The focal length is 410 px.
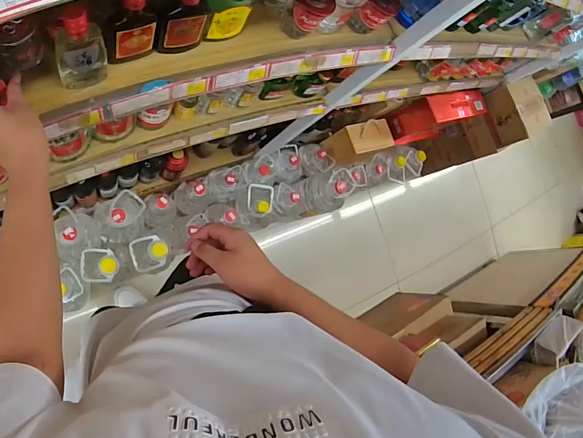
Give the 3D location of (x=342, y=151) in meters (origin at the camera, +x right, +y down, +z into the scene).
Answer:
(0.200, -0.250, 1.519)

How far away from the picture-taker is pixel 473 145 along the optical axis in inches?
64.35

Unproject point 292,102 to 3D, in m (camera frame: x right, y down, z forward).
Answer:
(0.015, -0.277, 0.969)

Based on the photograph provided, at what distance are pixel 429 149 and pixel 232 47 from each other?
1595mm

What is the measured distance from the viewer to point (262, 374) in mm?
315

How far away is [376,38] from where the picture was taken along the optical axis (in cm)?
72.2

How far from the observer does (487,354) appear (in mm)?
1111

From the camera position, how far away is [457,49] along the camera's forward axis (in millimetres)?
844

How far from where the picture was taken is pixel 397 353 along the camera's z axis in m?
0.470

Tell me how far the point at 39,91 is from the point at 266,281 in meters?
0.401

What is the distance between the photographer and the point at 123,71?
0.516 m

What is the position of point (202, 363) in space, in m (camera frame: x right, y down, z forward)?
(-0.074, 0.127, 0.336)

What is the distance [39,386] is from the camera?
0.292m

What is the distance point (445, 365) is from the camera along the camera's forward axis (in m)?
0.370
